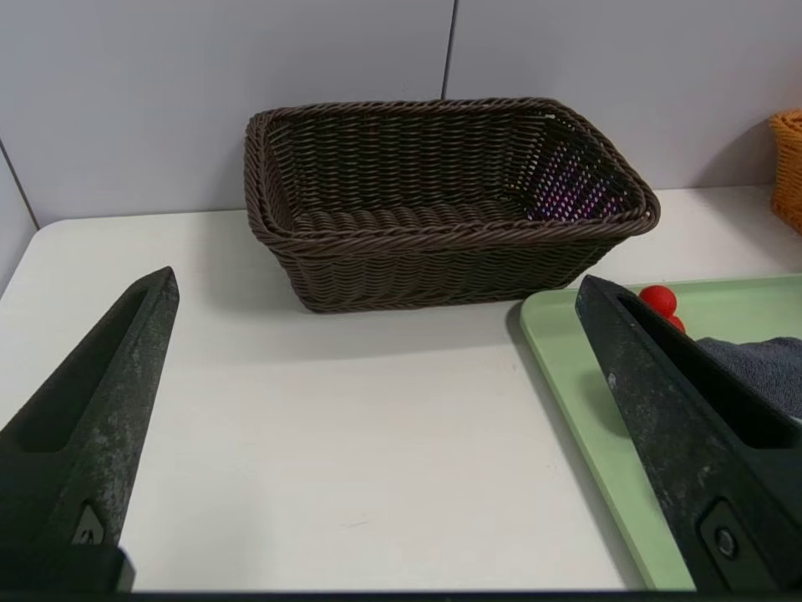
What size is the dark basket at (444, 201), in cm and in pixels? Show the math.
Actual span ≈ 29.5 cm
Edge pixels: (248, 212), (652, 191)
Apparent span = √((652 - 248)² + (212 - 191)²) = 405 px
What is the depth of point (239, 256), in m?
0.499
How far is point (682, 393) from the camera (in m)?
0.085
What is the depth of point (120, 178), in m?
0.518
